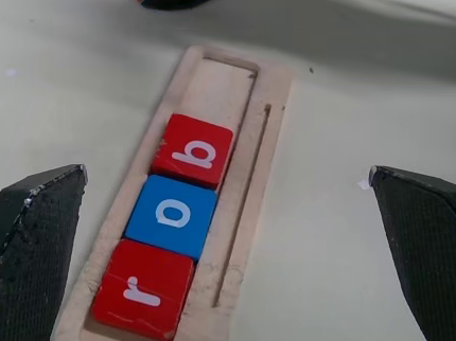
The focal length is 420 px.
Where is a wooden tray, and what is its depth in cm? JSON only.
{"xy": [261, 111], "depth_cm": 21.1}
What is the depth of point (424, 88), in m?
0.229
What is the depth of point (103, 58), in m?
0.228
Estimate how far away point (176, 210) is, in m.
0.172
